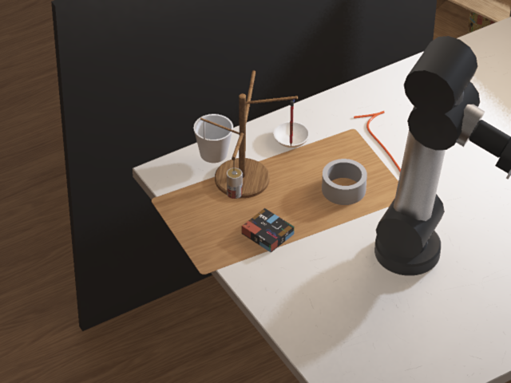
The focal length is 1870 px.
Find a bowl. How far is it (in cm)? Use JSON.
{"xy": [298, 137], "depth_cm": 427.4}
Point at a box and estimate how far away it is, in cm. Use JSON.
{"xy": [267, 230], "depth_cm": 402.9}
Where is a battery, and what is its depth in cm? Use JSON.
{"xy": [234, 183], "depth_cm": 397.6}
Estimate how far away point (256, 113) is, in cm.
483.1
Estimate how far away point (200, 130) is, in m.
4.170
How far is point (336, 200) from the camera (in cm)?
411.8
